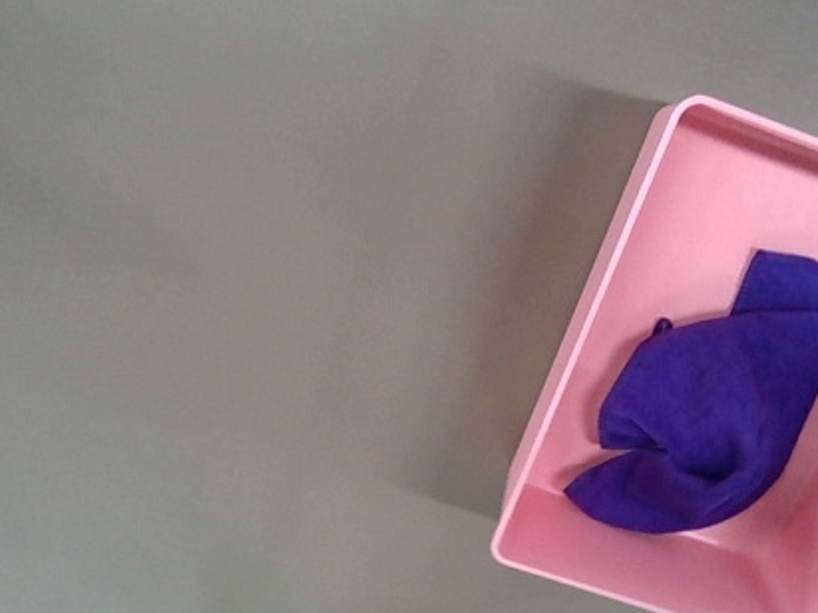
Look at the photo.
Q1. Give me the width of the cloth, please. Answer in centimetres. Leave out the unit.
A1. 13

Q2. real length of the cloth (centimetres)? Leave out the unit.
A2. 23

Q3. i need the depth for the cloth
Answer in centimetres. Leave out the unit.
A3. 54

